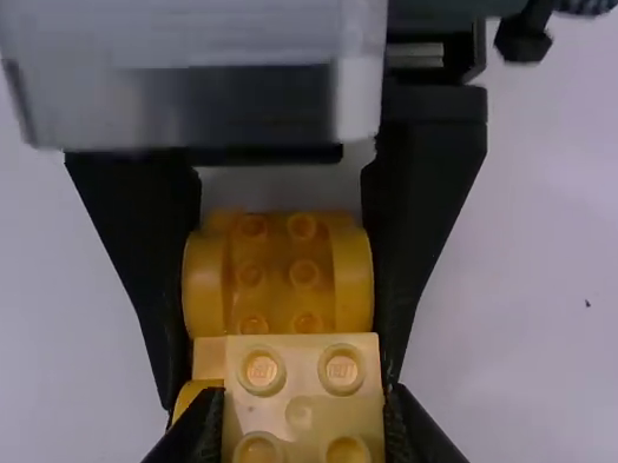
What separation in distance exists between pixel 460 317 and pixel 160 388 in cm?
10.0

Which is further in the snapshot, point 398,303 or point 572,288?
point 572,288

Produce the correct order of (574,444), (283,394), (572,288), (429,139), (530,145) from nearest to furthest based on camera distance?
(283,394), (429,139), (574,444), (572,288), (530,145)

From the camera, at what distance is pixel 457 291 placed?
0.164 m

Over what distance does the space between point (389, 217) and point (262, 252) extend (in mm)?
35

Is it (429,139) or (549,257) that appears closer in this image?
(429,139)

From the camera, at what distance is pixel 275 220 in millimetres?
129

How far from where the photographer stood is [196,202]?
14.9cm

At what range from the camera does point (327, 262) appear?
0.411 feet

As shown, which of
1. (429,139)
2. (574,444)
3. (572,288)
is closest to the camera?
(429,139)

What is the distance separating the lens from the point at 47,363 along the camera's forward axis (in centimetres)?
14.9

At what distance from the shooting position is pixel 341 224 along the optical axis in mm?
130

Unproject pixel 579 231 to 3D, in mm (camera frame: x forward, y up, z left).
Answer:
(176, 0, -103)

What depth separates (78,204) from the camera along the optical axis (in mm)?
177

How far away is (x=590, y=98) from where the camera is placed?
0.680 ft

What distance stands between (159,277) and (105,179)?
28 millimetres

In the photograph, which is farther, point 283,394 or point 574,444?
point 574,444

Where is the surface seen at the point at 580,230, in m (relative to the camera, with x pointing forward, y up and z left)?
(0.177, 0.000, -0.104)

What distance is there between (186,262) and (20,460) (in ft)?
0.272

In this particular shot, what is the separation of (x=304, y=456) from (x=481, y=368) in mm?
90

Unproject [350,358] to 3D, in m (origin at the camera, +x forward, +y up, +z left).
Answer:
(0.093, -0.026, -0.008)

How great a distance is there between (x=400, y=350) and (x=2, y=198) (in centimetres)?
15.9

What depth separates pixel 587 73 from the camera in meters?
0.214
